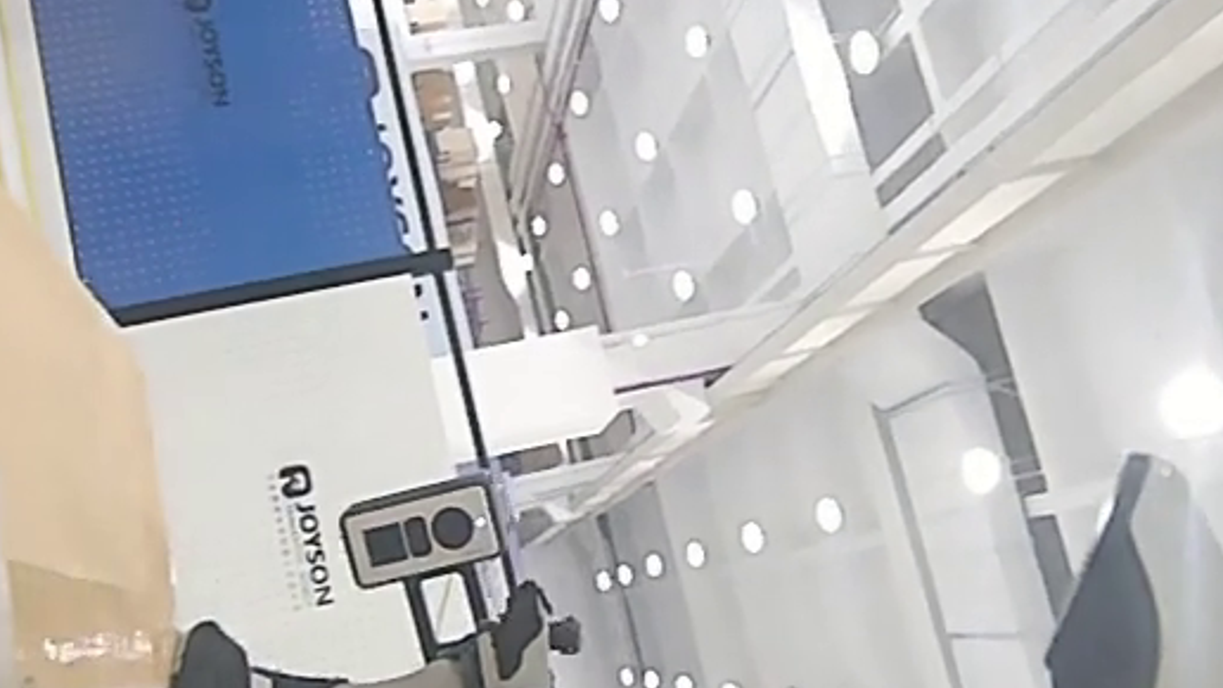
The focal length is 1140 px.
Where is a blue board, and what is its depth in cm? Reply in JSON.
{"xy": [205, 65], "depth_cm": 333.1}
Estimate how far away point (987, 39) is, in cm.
498.7
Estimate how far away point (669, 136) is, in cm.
620.3
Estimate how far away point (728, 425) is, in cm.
695.1
